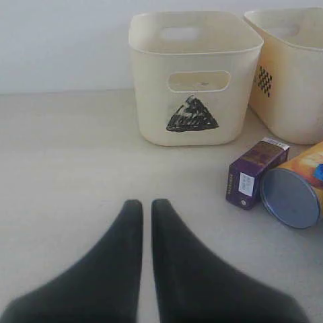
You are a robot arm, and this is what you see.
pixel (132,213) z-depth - 10.6 cm
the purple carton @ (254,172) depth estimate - 36.1 cm
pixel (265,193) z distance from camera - 37.6 cm
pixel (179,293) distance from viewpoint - 5.9 cm
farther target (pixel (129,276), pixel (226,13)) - pixel (226,13)
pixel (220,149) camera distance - 49.1 cm
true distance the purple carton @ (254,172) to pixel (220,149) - 13.4 cm
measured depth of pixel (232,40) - 54.8 cm
